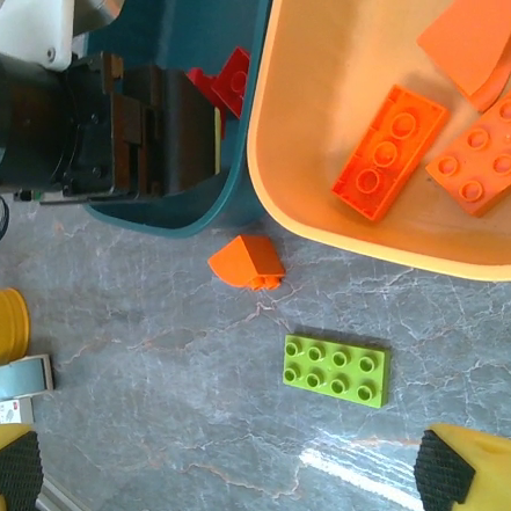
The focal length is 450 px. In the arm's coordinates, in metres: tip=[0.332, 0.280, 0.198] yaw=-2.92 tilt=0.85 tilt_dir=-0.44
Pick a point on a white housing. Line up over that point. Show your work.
White housing: at (41, 29)
Going straight down, the gripper lands at: (464, 351)
Error right in the picture ≈ -0.129 m
Error up in the picture ≈ 0.147 m
Picture right, in the arm's axes = (cos(yaw), sin(yaw)) = (cos(-2.92), sin(-2.92)) = (-0.976, -0.220)
Picture up, in the arm's axes = (-sin(yaw), cos(yaw)) = (0.220, -0.976)
Move = error right * picture right + error up * picture up = -0.129 * (-0.976, -0.220) + 0.147 * (0.220, -0.976) = (0.158, -0.115) m
Goal = tip + move = (0.332, 0.280) + (0.158, -0.115) = (0.490, 0.165) m
Length of the move = sqrt(0.158^2 + (-0.115)^2) = 0.195 m
Already lined up (within 0.02 m)? 0.195 >= 0.02, so no
